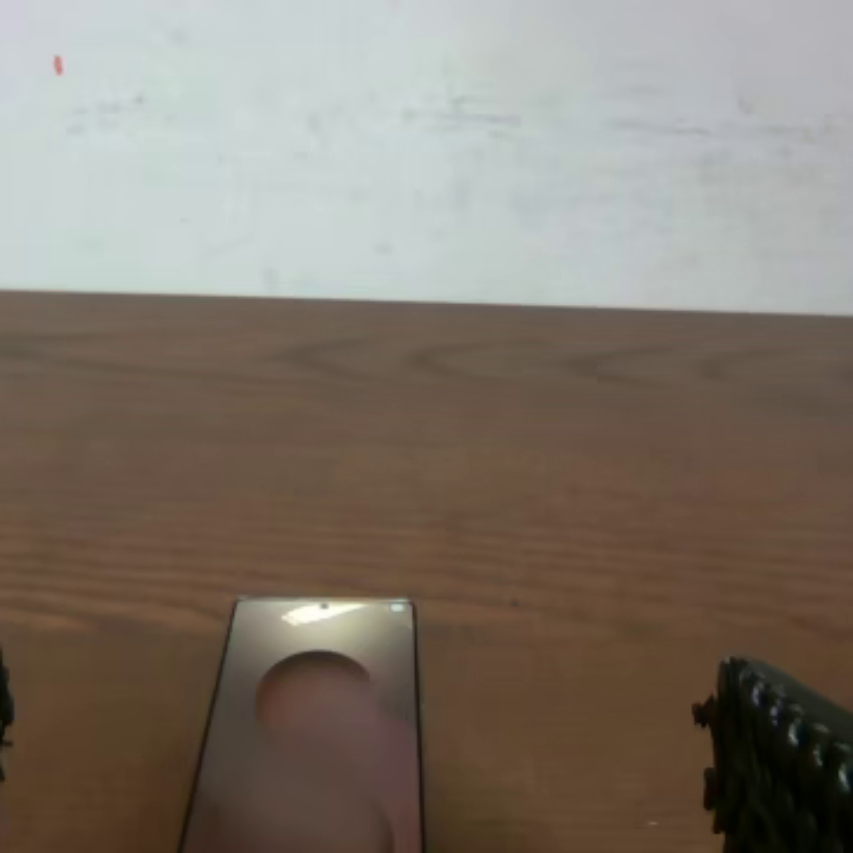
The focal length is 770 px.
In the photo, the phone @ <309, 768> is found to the left of the gripper.
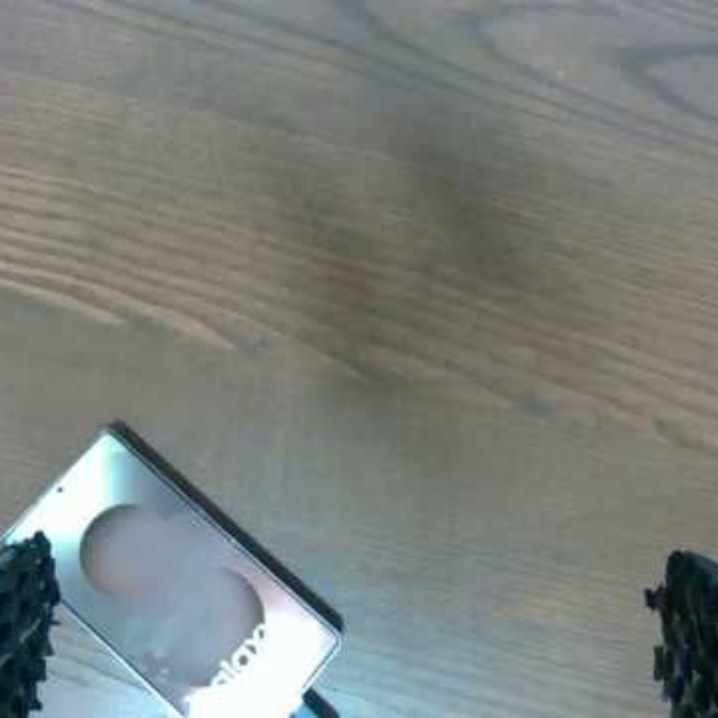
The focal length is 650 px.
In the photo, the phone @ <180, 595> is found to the left of the gripper.
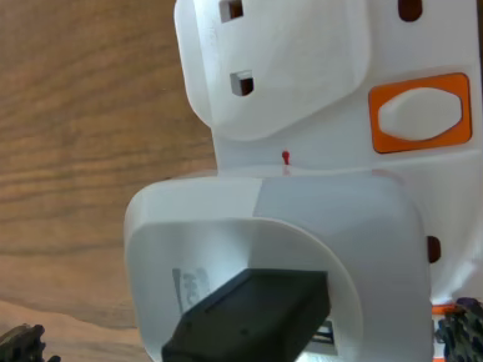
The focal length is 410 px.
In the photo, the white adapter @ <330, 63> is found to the right of the gripper.
